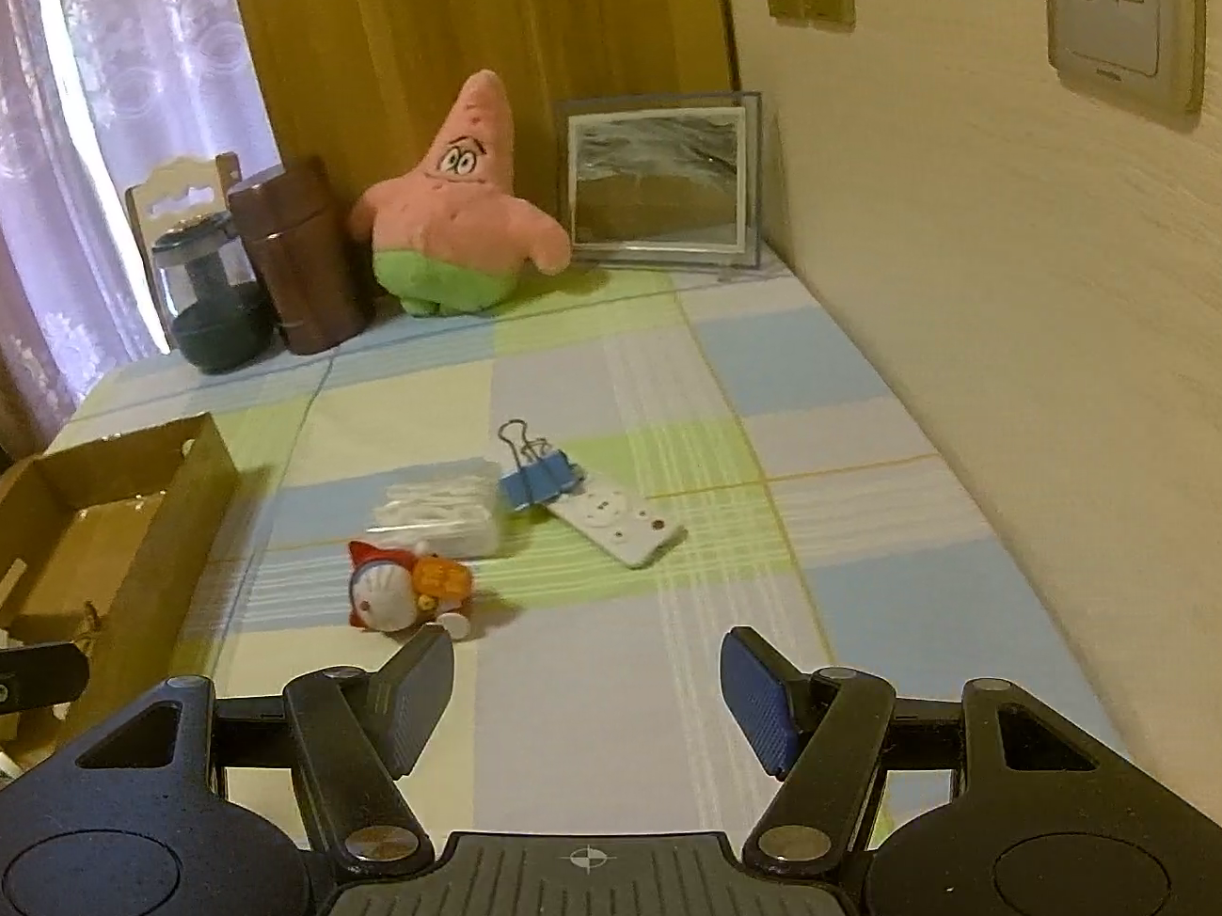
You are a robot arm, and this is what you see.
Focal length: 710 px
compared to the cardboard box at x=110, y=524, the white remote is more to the right in this shot.
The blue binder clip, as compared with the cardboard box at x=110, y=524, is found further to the right in the image.
